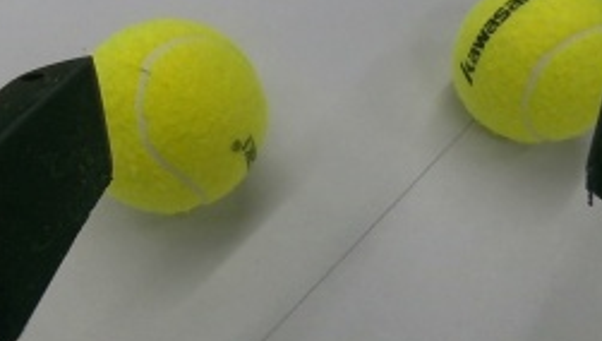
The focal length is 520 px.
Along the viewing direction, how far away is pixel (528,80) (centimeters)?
17.9 cm.

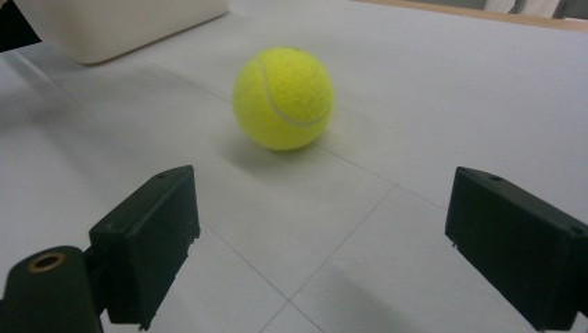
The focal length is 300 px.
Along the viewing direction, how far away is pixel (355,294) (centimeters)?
13.6 cm.

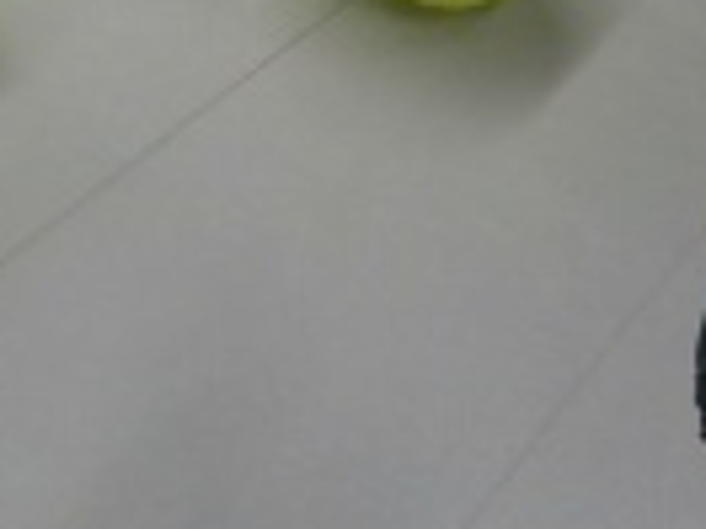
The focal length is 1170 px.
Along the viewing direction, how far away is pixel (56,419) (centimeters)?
18.9 cm.

